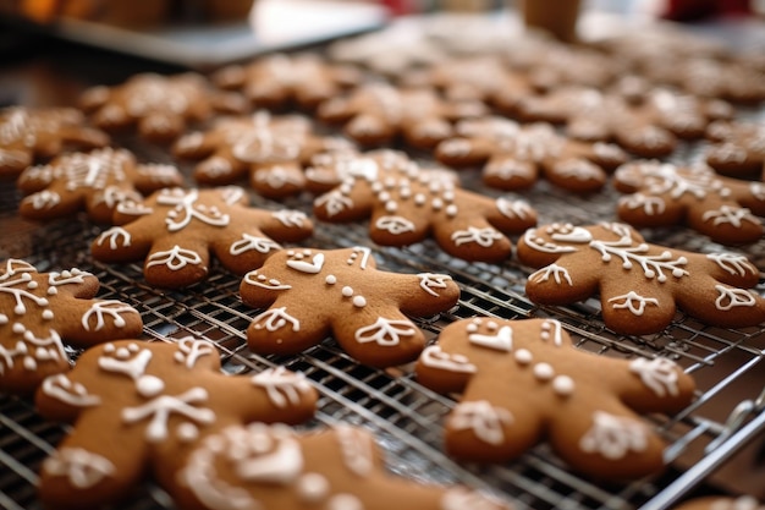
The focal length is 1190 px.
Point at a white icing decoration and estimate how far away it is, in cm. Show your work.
Pixel: (166, 410)
Edges: (125, 422), (207, 399)
Apparent size = √((207 − 125)² + (422 − 399)²) = 85 px
Physical size ≈ 2.5 cm
Distance from the camera = focal length × physical size ÷ apparent size = 1190 × 2.5 ÷ 85 = 35.0 cm
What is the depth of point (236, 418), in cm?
35.1
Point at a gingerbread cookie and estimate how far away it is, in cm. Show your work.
Pixel: (549, 398)
Edges: (417, 366), (683, 407)
Apparent size = √((683 − 417)² + (407 − 366)²) = 269 px
Physical size ≈ 8.2 cm
Distance from the camera = focal length × physical size ÷ apparent size = 1190 × 8.2 ÷ 269 = 36.3 cm
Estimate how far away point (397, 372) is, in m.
0.392
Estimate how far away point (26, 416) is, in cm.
37.2
